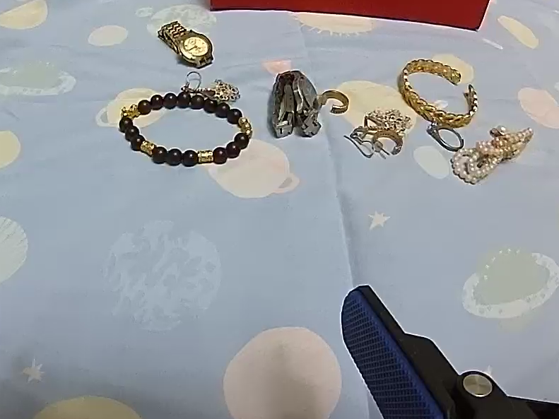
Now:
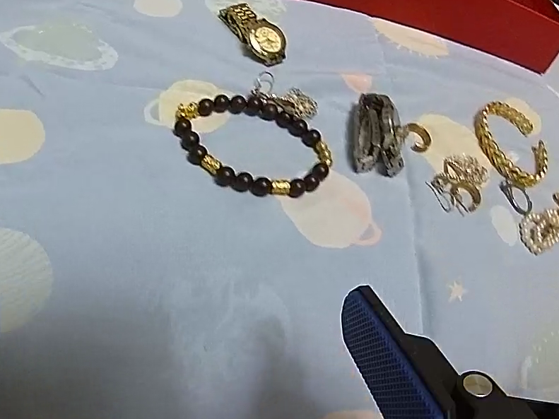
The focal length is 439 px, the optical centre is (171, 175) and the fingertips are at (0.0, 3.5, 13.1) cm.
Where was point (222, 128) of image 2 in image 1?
[159, 120]
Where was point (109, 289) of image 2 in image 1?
[70, 249]
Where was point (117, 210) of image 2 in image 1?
[76, 191]
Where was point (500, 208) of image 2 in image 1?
[426, 147]
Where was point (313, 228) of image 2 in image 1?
[236, 185]
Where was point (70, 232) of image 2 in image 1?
[41, 212]
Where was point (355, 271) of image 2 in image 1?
[276, 213]
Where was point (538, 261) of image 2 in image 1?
[476, 189]
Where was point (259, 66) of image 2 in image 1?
[189, 69]
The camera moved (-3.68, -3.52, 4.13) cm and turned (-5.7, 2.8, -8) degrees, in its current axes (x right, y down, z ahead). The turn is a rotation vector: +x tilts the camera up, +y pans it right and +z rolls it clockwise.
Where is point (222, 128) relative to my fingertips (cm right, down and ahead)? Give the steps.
Same point in image 1: (159, 120)
Lens distortion: small
With the camera's turn undone = (159, 120) rotated by (5.7, -2.8, 8) degrees = (148, 72)
Shift in x = 148 - 222 = -74 px
Pixels from centre = 148 - 171 = -23 px
Depth = (focal length · move right - pixels from centre · move ahead) / shift = (439 · (-3.68) - (-23) · 4.13) / (-74) = (-1615.52 - (-94.99)) / (-74) = -1520.53 / (-74) = 20.5 cm
Right of the camera = (x - centre x) · depth / focal length = (222 - 171) · 20.5 / 439 = 2.4 cm
Down from the camera = (y - centre y) · depth / focal length = (128 - 175) · 20.5 / 439 = -2.2 cm
From the fingertips = (right, down, depth) - fingertips = (2.4, -2.2, 20.5) - (0.0, 3.5, 13.1) = (2.4, -5.7, 7.4) cm
Between the fingers? no
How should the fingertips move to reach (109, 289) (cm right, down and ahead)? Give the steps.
Same point in image 1: (70, 249)
Lens distortion: small
With the camera's turn undone = (70, 249) rotated by (5.7, -2.8, 8) degrees = (42, 189)
Shift in y = 189 - 289 = -100 px
Pixels from centre = 189 - 175 = 14 px
Depth = (focal length · move down - pixels from centre · move ahead) / shift = (439 · (-3.52) - 14 · 4.13) / (-100) = (-1545.28 - 57.82) / (-100) = -1603.1 / (-100) = 16.0 cm
Right of the camera ≈ -2.4 cm
Down from the camera ≈ 4.3 cm
From the fingertips = (right, down, depth) - fingertips = (-2.4, 4.3, 16.0) - (0.0, 3.5, 13.1) = (-2.4, 0.8, 2.9) cm
Between the fingers? no
